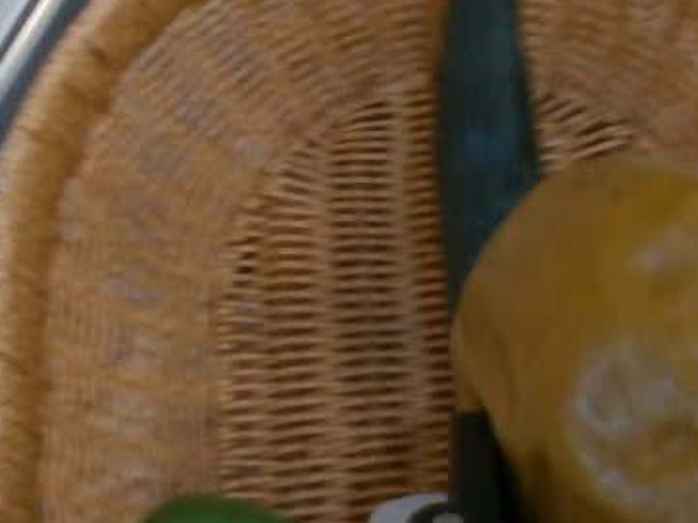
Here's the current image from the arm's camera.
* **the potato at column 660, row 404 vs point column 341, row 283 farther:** point column 341, row 283
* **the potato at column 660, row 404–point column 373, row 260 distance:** 25.5 centimeters
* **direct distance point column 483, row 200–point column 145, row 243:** 11.9 centimeters
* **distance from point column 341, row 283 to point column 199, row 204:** 5.6 centimeters
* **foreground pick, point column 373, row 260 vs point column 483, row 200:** point column 483, row 200
